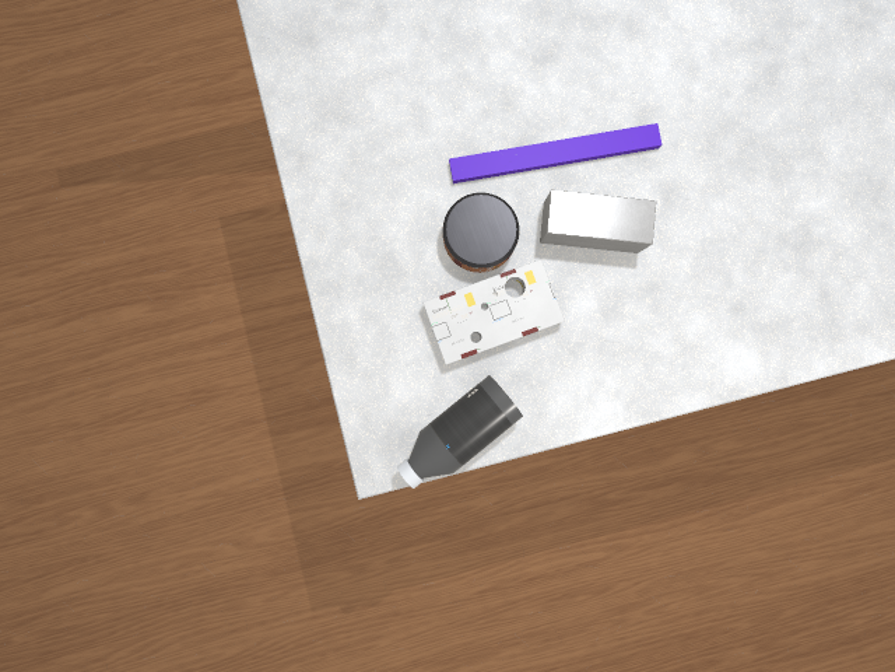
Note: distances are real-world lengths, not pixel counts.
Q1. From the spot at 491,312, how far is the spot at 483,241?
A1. 7.9 cm

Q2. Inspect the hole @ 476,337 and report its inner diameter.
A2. 1.3 cm

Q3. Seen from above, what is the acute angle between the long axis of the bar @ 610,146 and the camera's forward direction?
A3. 79°

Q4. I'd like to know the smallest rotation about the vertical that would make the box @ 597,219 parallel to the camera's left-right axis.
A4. 6°

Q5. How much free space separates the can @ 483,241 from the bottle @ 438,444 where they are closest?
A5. 11.7 cm

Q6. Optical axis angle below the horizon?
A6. 86°

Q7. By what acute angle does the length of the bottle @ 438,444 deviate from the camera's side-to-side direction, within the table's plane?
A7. 39°

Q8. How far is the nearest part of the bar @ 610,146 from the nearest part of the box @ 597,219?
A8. 4.1 cm

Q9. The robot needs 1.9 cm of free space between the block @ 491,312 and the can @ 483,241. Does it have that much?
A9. no

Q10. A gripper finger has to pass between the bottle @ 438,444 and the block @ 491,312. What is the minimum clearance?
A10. 2.7 cm

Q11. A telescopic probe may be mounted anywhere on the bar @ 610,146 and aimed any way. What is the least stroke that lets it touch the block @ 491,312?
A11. 10.9 cm

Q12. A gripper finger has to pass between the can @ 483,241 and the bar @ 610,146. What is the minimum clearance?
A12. 2.5 cm

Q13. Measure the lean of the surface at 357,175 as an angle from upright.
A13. 90°

